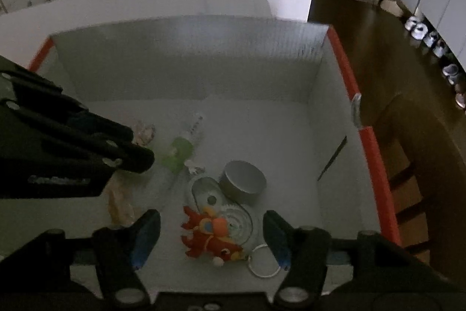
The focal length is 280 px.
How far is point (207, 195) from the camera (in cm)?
22.5
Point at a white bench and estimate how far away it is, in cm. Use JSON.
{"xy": [106, 3], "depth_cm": 42.1}
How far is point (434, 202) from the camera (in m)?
0.251
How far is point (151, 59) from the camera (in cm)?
23.5
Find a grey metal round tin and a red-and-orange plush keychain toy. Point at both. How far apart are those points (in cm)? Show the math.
Grey metal round tin: at (243, 176), depth: about 22.7 cm
Red-and-orange plush keychain toy: at (209, 236), depth: about 19.4 cm
Offset in the image plane: about 4.8 cm
Depth offset = 22.7 - 19.4 = 3.3 cm
Distance = sqrt(offset in the image plane^2 + depth offset^2) = sqrt(4.8^2 + 3.3^2) = 5.8 cm
